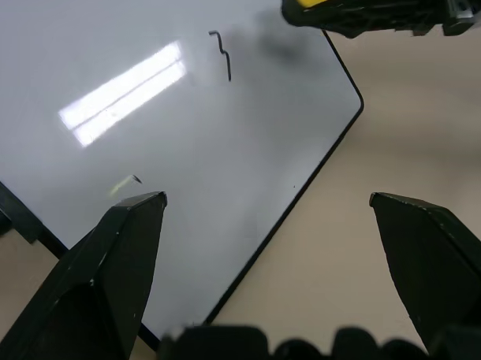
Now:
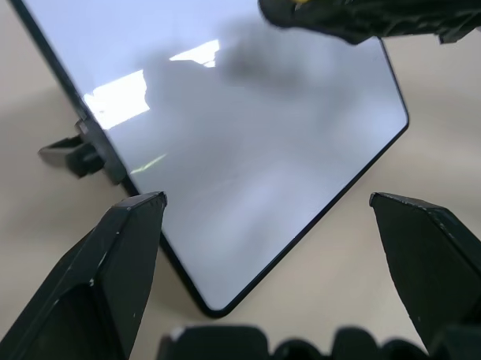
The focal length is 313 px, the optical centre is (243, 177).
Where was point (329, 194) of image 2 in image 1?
[288, 197]
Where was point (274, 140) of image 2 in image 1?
[216, 153]
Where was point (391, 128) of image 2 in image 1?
[346, 114]
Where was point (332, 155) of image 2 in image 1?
[284, 155]
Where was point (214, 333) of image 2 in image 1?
on the gripper
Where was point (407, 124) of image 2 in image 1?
[361, 106]
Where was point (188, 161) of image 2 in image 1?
[119, 196]
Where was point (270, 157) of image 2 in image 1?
[215, 172]
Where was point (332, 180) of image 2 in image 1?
[288, 182]
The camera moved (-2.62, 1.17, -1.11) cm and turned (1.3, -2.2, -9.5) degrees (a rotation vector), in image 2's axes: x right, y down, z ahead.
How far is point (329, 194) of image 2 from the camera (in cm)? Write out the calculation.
Match in image 1: (288, 197)
Lens distortion: small
Without the rotation = (288, 197) rotated by (-1.3, 2.2, 9.5) degrees = (296, 212)
Disparity in x = 296 - 329 = -33 px
Pixels from centre = 296 - 243 = 53 px
Depth = (focal length * move right - pixels from centre * move ahead) / disparity = (313 * (-2.62) - 53 * (-1.11)) / (-33) = (-820.06 - (-58.83)) / (-33) = -761.23 / (-33) = 23.1 cm
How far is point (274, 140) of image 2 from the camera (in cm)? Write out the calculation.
Match in image 1: (216, 153)
Lens distortion: small
Without the rotation = (216, 153) rotated by (-1.3, 2.2, 9.5) degrees = (232, 157)
Disparity in x = 232 - 274 = -42 px
Pixels from centre = 232 - 243 = -11 px
Depth = (focal length * move right - pixels from centre * move ahead) / disparity = (313 * (-2.62) - (-11) * (-1.11)) / (-42) = (-820.06 - 12.21) / (-42) = -832.27 / (-42) = 19.8 cm
